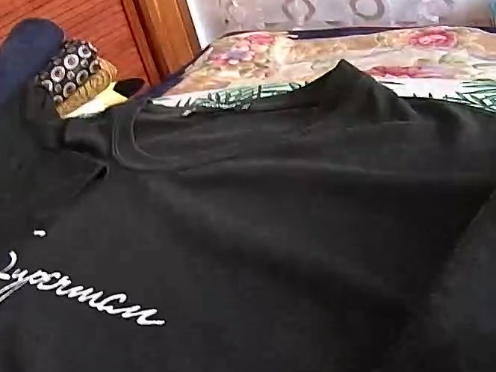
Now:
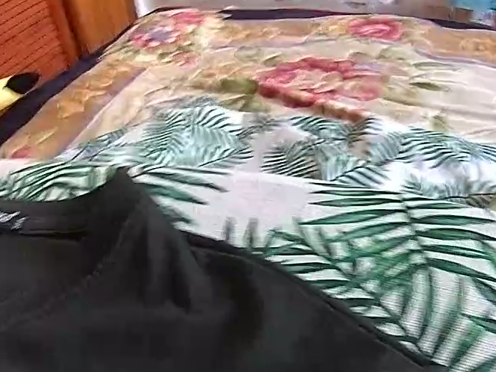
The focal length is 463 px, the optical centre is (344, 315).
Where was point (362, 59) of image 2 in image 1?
[426, 64]
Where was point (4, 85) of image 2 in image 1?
[111, 89]
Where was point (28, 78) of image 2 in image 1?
[132, 84]
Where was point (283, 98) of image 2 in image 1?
hidden
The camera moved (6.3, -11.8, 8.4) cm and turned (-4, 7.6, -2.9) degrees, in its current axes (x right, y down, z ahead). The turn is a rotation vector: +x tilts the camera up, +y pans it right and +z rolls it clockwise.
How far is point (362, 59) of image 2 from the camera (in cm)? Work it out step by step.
Match in image 1: (426, 64)
Lens distortion: too large to triangulate
Depth: about 85.1 cm
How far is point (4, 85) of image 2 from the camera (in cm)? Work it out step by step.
Match in image 1: (111, 89)
Lens distortion: too large to triangulate
Depth: about 55.3 cm
